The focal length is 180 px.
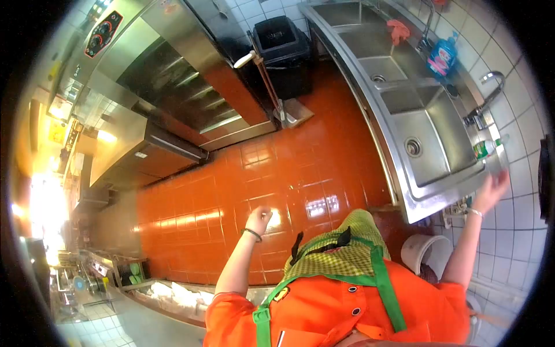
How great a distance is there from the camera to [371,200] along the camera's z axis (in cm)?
116.2

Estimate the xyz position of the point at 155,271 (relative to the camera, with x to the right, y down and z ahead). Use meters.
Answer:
(-1.462, 1.055, 1.442)

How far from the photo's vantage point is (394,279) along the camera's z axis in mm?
183

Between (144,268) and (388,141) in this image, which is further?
(144,268)

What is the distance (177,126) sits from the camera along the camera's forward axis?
1037 millimetres

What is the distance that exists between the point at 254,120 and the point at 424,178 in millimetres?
1183

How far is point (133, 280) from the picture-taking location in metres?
1.227

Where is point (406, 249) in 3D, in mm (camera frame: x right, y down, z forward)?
(886, 501, 970)

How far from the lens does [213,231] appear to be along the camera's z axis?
1461mm

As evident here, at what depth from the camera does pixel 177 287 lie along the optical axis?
3.971 ft

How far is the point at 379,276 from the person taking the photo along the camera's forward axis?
0.653 ft

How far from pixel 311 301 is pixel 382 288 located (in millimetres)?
101

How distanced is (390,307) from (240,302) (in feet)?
0.915

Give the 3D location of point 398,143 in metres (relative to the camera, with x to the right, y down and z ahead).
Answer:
(0.408, -0.125, 0.519)

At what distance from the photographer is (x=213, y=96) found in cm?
90.8

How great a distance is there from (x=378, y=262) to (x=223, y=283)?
0.343 metres

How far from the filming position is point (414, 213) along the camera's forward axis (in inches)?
18.04

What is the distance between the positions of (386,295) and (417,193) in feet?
1.487

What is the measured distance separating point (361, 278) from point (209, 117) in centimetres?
115.7
